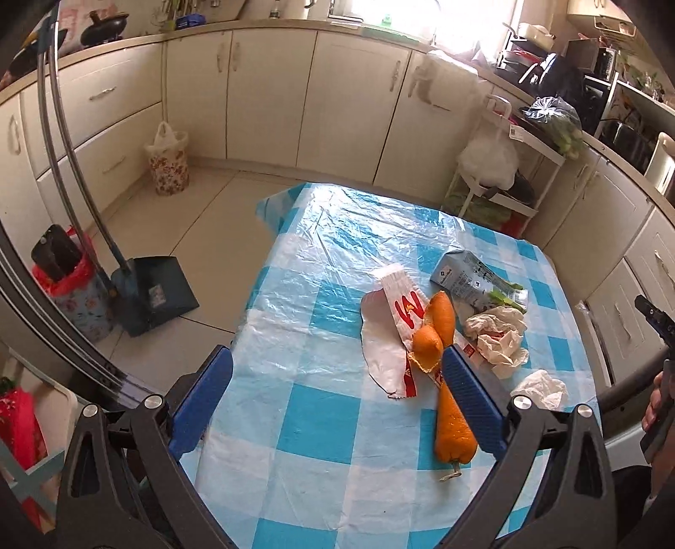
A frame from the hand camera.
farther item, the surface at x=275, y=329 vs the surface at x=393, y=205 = surface at x=393, y=205
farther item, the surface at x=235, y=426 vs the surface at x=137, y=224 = surface at x=137, y=224
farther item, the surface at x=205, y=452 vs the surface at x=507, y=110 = surface at x=507, y=110
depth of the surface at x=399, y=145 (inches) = 38.9
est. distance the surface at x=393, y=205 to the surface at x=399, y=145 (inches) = 30.0
